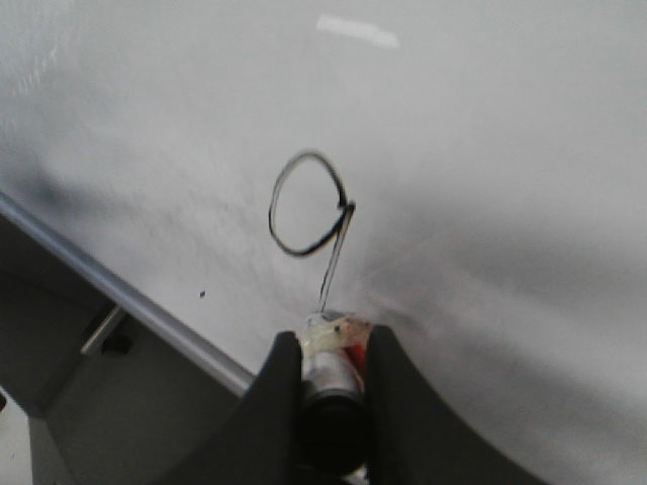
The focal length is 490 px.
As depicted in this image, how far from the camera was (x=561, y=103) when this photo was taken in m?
0.14

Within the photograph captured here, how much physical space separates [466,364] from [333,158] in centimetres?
9.5

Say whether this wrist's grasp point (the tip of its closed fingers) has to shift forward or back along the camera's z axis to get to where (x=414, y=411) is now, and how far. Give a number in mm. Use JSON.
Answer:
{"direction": "back", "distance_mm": 39}

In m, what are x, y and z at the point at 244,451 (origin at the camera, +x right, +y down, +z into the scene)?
(-0.011, 0.030, 0.068)

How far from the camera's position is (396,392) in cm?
8.3

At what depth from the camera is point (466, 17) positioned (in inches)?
5.82

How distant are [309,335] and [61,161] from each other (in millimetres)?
275

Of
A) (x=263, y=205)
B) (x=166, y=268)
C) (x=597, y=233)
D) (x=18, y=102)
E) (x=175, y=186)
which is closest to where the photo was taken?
(x=597, y=233)

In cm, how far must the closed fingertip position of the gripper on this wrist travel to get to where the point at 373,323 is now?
9.4

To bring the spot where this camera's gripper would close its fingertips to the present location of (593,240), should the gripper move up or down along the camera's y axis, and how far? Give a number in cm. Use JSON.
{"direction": "up", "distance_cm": 2.9}

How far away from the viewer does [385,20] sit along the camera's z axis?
162mm

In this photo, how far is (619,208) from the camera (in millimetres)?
142

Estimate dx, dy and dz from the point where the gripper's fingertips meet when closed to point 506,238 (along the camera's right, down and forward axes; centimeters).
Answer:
(5.9, -3.0, 4.7)

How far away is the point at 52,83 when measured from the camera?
29.3cm

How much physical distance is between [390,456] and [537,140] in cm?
11.2

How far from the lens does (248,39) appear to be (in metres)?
0.20

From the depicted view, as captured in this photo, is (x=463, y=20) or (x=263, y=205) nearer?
(x=463, y=20)

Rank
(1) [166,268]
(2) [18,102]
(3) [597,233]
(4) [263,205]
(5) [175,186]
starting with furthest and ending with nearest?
(2) [18,102] > (1) [166,268] > (5) [175,186] > (4) [263,205] > (3) [597,233]

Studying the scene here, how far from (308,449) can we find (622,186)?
112 millimetres

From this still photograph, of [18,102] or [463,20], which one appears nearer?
[463,20]

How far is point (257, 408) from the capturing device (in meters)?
0.08

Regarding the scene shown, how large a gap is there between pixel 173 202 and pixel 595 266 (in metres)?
0.20

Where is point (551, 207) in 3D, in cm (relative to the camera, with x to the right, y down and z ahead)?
(6.9, -0.7, 15.2)

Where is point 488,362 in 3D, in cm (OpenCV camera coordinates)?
(6.0, 4.9, 18.6)

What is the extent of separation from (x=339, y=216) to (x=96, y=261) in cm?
21.8

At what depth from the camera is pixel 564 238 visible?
0.15 metres

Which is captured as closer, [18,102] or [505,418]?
[505,418]
